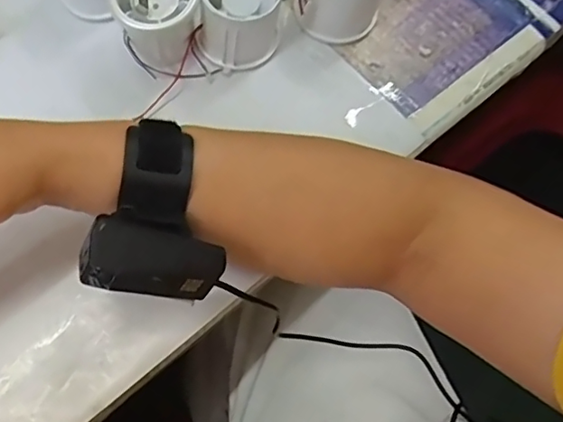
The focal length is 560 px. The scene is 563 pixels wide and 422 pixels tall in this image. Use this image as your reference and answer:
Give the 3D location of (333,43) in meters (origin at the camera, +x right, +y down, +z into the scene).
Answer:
(0.034, -0.117, 0.407)

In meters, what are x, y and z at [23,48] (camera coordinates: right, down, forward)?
(-0.179, -0.113, 0.364)

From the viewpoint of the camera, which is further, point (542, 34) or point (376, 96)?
point (542, 34)

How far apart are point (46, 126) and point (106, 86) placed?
119 mm

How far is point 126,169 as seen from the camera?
0.880ft

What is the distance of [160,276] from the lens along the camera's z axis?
0.266m

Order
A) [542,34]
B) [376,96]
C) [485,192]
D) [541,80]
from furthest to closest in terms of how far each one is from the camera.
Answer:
[541,80], [542,34], [376,96], [485,192]

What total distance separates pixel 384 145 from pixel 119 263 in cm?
21.4

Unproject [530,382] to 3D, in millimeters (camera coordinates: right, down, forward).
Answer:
(118, 84, 292)

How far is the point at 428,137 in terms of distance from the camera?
0.398m

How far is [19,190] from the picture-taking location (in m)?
0.247

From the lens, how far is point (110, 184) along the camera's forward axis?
0.270 meters

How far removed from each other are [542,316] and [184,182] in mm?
180

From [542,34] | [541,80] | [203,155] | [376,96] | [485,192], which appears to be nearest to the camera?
[203,155]

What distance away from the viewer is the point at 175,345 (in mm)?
332

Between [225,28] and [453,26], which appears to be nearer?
[225,28]

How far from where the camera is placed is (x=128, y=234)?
262mm

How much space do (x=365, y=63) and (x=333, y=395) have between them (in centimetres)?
26.2

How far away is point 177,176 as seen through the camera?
0.900 ft

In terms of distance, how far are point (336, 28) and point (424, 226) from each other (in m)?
0.166

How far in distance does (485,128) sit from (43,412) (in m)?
0.784

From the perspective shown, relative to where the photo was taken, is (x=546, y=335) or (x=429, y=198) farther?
(x=429, y=198)

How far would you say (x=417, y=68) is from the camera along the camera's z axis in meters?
0.414
